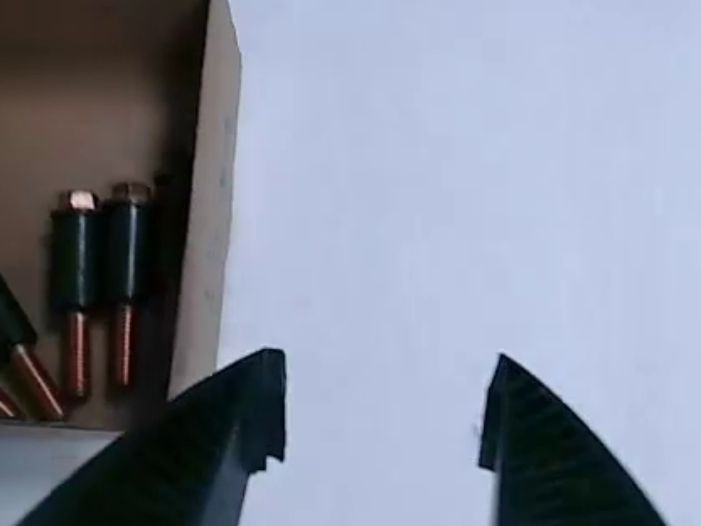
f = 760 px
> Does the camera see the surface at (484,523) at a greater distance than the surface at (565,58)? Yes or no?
no
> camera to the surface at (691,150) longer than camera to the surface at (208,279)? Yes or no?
yes
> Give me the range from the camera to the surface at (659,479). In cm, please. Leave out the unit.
27.4
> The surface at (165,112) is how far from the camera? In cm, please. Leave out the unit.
31.2
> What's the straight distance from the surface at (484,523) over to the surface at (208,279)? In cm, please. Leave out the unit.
13.1
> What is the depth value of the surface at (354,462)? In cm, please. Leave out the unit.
27.8
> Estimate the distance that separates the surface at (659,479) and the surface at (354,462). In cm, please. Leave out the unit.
10.9
